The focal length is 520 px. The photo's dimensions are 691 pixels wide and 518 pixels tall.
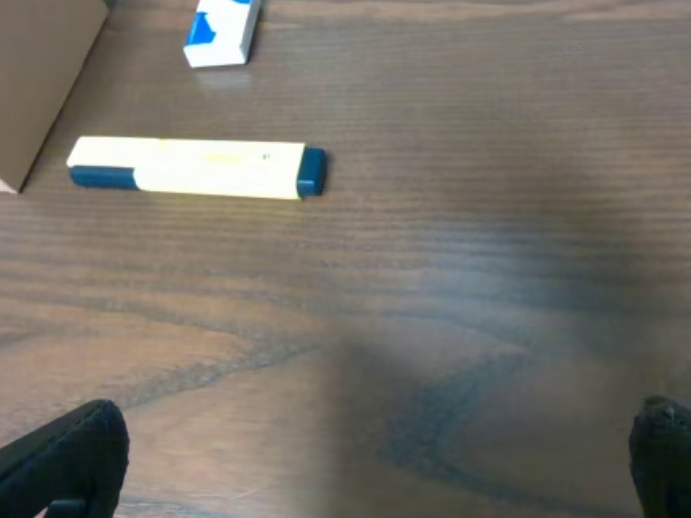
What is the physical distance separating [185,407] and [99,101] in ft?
0.576

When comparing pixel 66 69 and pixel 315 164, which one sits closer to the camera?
pixel 315 164

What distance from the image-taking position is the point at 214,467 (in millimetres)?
181

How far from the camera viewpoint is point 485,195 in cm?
21.6

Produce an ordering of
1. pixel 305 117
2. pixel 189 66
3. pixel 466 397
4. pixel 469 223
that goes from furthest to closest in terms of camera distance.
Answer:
pixel 189 66 → pixel 305 117 → pixel 469 223 → pixel 466 397

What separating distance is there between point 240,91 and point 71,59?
0.324 ft

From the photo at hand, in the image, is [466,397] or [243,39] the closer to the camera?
[466,397]

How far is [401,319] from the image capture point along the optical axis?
196 millimetres

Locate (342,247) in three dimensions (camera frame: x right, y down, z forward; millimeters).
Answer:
(-1, -5, 214)

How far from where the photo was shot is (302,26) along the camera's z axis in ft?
0.929

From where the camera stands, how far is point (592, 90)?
0.770ft

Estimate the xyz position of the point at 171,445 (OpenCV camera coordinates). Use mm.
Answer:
(-61, 66, 187)

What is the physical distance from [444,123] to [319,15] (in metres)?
0.106

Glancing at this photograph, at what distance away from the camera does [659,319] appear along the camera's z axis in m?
0.181

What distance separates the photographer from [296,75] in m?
0.265

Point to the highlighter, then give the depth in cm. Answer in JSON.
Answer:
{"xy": [197, 169], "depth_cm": 23.0}

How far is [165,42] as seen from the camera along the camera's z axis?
0.293m

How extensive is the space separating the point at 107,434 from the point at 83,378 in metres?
0.125
